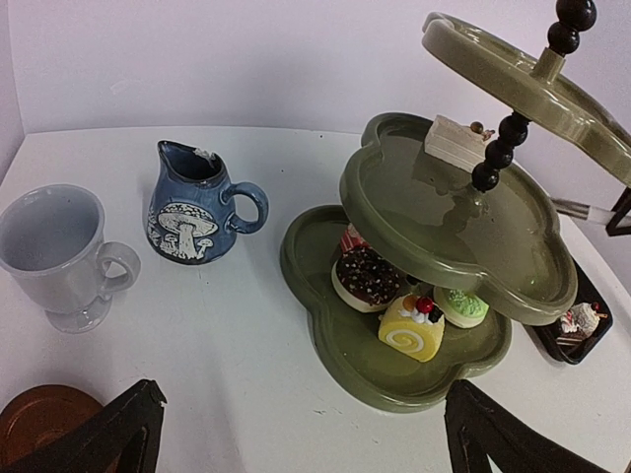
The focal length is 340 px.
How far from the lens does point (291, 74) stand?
1.633ft

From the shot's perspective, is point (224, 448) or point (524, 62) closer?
point (224, 448)

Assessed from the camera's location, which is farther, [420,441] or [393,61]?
[393,61]

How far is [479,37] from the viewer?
0.731ft

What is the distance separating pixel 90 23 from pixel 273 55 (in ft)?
0.91

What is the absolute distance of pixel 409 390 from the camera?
0.863ft

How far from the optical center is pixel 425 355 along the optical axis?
28.3 cm

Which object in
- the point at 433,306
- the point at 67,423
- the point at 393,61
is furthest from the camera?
the point at 393,61

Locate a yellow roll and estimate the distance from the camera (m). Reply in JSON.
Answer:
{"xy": [413, 328], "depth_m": 0.274}

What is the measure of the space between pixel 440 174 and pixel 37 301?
1.116 feet

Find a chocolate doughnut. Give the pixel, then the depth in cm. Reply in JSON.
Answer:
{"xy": [367, 277], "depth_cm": 31.4}

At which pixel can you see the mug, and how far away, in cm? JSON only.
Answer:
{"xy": [54, 247], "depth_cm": 21.8}

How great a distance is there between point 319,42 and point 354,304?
0.40 meters

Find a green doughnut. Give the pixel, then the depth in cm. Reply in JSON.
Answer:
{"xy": [462, 306], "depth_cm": 32.4}

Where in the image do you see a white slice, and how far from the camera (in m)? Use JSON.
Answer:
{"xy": [455, 138], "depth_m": 0.283}

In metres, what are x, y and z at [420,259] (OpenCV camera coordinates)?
(0.067, 0.017, 0.190)

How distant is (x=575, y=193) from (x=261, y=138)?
2.605 ft

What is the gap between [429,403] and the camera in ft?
0.83

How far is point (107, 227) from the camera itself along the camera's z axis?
0.31m

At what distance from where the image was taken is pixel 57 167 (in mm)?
348

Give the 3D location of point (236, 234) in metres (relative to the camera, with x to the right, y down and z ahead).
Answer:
(-0.070, 0.004, 0.333)

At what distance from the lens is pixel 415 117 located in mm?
328
